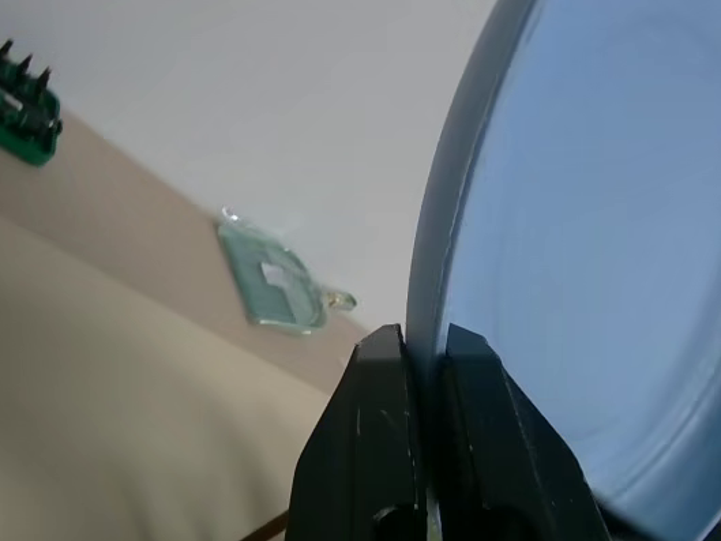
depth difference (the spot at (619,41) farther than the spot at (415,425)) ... 5.5 centimetres.
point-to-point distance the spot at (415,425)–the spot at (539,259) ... 7.2 centimetres.
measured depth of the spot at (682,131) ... 15.0 centimetres.
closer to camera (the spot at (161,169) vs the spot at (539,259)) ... The spot at (539,259).
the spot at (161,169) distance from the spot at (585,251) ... 54.5 centimetres.
